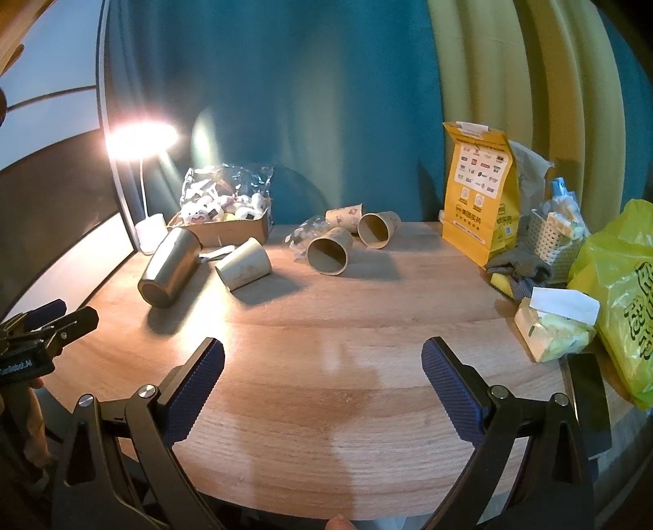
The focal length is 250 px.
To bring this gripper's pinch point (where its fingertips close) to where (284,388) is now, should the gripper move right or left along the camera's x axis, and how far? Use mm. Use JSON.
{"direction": "left", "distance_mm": 46}

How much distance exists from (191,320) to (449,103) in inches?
26.86

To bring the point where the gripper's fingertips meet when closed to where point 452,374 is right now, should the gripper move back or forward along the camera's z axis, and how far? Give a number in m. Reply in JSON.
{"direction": "back", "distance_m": 0.051}

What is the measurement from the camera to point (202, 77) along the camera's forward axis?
1.327 feet

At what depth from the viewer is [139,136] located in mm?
388

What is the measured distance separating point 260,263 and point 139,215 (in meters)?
0.479

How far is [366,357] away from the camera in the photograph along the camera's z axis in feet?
0.950

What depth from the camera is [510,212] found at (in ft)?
1.157

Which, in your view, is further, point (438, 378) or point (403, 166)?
point (403, 166)

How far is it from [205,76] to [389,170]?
49.5cm

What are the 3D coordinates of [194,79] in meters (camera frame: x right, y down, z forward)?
(-0.300, -0.437, 0.404)

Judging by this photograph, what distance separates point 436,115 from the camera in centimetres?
46.3

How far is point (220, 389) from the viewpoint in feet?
0.841

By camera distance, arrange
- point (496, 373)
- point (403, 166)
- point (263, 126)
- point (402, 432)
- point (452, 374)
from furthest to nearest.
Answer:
point (403, 166), point (263, 126), point (496, 373), point (402, 432), point (452, 374)

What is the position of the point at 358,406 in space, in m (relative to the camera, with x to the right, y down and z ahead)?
(0.037, 0.147, 0.235)

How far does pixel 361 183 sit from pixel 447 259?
26.8 centimetres

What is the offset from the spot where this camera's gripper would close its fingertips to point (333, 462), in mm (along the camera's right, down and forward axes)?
(8, 147, 55)

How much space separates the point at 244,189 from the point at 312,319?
374 millimetres

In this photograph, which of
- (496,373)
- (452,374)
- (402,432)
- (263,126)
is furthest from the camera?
(263,126)

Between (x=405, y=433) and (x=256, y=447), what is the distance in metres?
0.150

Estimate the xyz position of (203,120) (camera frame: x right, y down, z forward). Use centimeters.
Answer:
(-28.5, -34.8, 47.3)

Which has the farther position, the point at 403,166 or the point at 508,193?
the point at 403,166

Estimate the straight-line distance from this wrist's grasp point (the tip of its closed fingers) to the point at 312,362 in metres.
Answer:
0.180

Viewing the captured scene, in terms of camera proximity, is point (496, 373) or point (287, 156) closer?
point (496, 373)

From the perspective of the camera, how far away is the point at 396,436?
0.200m

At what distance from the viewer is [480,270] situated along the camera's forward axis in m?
0.409

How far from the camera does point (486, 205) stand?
36.1 cm
